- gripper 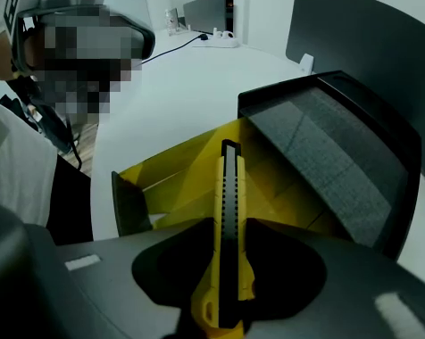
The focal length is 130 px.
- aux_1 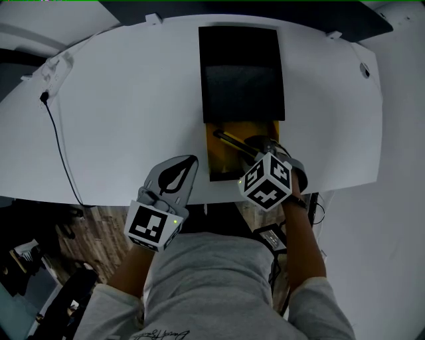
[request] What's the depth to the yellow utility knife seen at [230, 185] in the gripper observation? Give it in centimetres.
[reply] ~12.0 cm.
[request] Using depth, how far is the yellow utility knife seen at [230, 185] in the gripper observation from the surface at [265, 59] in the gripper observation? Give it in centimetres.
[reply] ~47.0 cm.
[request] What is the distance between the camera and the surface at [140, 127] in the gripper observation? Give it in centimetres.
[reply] ~23.3 cm.
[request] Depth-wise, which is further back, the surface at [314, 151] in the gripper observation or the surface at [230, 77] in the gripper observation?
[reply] The surface at [230, 77] in the gripper observation.
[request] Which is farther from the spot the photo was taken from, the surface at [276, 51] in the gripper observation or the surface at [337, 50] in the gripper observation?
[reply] The surface at [276, 51] in the gripper observation.
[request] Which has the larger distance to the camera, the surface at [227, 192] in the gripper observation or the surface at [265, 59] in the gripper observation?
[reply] The surface at [265, 59] in the gripper observation.
